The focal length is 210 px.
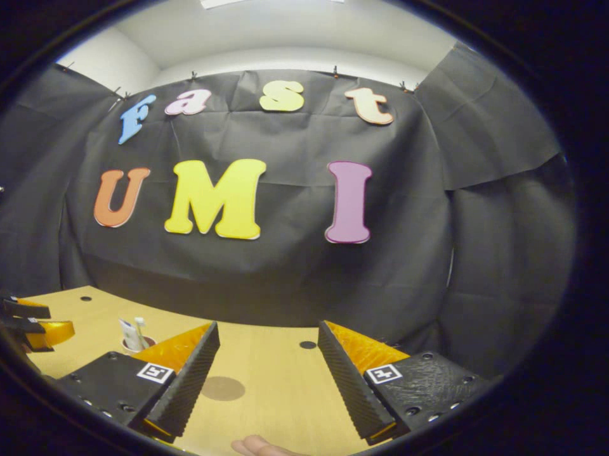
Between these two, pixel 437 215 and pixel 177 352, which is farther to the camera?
pixel 437 215

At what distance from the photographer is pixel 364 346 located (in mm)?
102

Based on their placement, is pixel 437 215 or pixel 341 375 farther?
pixel 437 215

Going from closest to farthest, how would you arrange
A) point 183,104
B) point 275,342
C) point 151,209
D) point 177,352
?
point 177,352 → point 275,342 → point 151,209 → point 183,104

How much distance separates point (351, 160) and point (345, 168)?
0.225ft

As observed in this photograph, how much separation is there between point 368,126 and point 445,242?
62.1 centimetres

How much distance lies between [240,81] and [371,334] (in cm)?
144.0

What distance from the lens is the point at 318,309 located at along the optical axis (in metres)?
0.67

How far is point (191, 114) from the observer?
70.1cm

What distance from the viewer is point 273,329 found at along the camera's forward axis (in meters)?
0.63

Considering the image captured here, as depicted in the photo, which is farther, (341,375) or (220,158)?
(220,158)

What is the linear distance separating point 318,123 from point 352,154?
0.730 ft

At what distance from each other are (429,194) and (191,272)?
0.96 metres

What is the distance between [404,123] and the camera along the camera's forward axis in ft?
2.40

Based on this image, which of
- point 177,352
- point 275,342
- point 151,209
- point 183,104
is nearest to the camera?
point 177,352

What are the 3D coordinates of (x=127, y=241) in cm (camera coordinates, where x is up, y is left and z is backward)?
(-5.8, 70.1, -58.6)

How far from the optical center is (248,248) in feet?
2.12

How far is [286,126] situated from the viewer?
29.03 inches

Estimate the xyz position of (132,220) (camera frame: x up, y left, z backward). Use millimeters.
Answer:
(44, 685, -605)

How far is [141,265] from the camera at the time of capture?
581 mm

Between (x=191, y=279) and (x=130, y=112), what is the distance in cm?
118.1

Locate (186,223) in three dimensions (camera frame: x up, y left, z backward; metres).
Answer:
(0.019, 0.417, -0.633)

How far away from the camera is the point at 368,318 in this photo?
0.66 m
